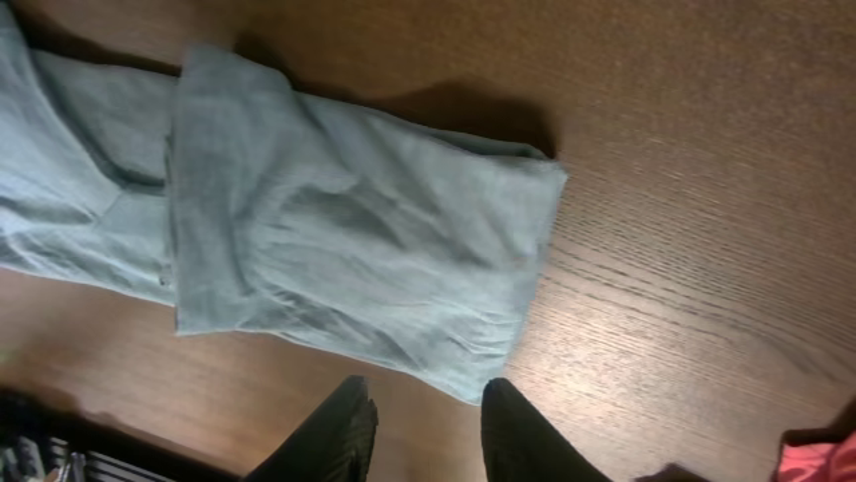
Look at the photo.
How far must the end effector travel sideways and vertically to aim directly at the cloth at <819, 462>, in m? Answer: 0.246m right and 0.167m down.
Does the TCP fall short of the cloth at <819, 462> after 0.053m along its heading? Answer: Yes.
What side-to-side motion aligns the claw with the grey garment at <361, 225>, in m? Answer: 0.035m left.
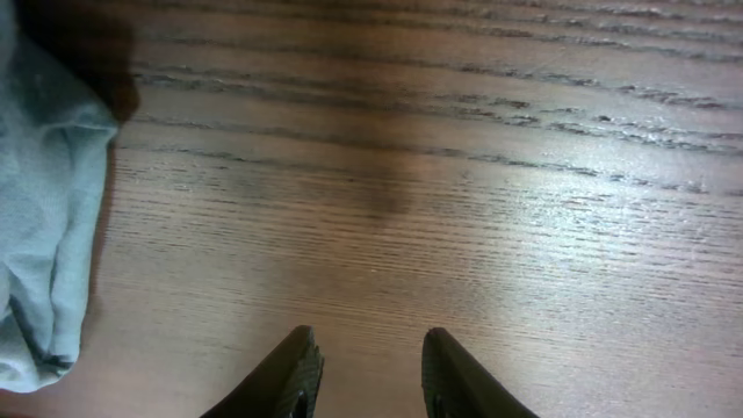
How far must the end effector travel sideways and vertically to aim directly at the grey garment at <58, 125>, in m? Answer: 0.073m left and 0.052m up.
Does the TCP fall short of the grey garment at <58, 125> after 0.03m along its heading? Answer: No.
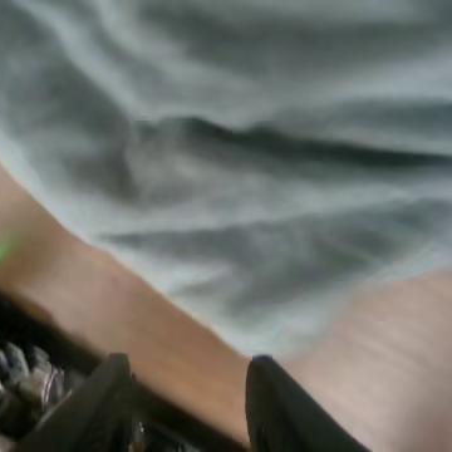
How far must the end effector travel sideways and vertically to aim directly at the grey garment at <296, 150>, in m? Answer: 0.027m right and 0.046m up.
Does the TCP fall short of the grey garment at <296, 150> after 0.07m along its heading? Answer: No.
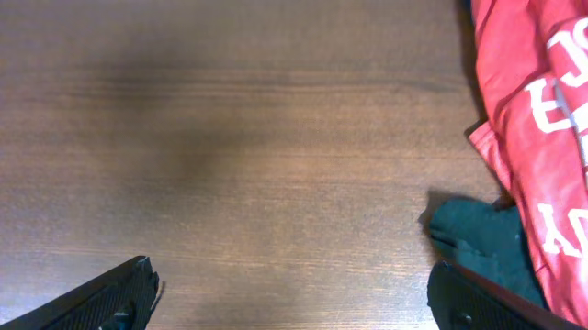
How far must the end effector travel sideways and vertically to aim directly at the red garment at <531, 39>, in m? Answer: 0.234m right and 0.062m up.
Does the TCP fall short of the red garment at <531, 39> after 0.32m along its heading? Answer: No.
